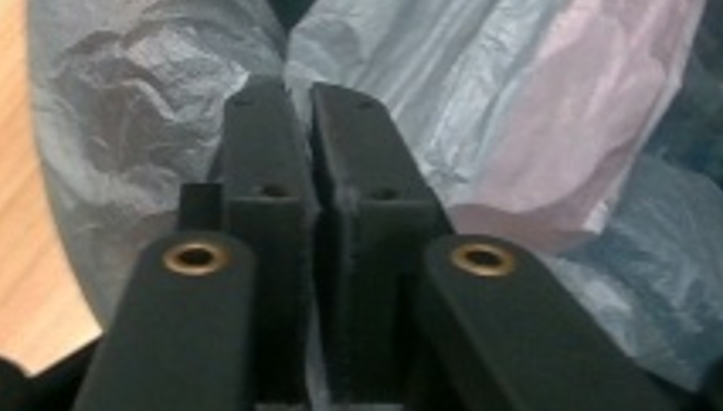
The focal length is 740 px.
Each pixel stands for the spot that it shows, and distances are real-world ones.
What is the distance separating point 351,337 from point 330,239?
0.01 metres

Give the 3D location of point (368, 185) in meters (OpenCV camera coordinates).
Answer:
(0.001, -0.003, 0.092)

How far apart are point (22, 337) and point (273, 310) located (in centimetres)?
32.3

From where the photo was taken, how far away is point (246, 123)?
0.11m

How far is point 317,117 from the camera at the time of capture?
116mm

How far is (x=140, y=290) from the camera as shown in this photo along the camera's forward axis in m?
0.07

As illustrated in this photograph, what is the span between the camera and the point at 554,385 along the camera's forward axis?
2.53 inches

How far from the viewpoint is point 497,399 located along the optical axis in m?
0.06

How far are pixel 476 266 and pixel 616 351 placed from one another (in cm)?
1.7

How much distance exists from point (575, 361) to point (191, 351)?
33mm

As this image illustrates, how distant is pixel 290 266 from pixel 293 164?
14mm

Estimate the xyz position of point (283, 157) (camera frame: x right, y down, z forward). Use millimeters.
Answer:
(-10, -6, 96)

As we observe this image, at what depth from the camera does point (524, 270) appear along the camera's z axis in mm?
80

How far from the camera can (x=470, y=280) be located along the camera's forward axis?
77 millimetres

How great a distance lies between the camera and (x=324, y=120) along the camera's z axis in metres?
0.11

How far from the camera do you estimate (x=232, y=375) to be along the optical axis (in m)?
0.06

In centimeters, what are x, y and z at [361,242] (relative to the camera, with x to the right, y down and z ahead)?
(0.0, 0.4, 8.9)
